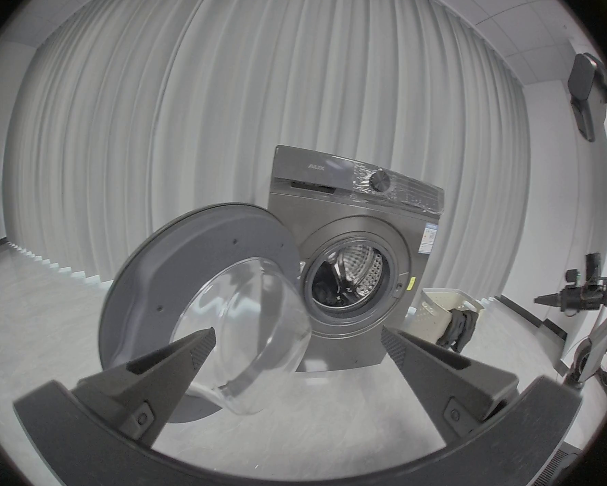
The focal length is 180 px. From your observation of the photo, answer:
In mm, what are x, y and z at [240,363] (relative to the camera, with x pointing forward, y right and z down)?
(336, -138, 270)

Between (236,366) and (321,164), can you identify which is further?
(321,164)

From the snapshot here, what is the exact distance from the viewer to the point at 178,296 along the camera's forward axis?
17.5 cm

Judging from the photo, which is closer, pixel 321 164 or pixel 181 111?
pixel 321 164

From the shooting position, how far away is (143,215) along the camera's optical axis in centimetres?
73.4

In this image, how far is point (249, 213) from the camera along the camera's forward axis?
0.838 feet

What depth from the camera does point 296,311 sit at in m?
0.37

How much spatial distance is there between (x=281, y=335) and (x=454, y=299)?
46.21 inches

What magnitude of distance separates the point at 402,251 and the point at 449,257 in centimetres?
98.6

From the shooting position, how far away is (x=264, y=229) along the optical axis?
29.2cm

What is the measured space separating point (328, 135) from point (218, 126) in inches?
21.66

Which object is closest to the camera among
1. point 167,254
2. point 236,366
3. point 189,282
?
point 167,254

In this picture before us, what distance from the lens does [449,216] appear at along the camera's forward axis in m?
1.05

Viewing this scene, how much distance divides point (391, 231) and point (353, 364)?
0.61m

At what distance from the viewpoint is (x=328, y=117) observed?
0.79 metres

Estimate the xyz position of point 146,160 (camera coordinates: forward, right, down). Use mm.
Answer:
(653, -796, -419)

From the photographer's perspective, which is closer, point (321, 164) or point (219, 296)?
point (219, 296)

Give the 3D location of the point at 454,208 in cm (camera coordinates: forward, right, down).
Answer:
(102.0, 106.4, -23.5)

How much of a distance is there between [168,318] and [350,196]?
47.4 cm

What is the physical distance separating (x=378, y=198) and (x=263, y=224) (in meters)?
0.36

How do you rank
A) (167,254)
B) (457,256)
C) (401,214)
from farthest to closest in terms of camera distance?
1. (457,256)
2. (401,214)
3. (167,254)

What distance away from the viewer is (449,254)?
3.768 ft

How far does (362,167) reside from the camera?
0.46 m
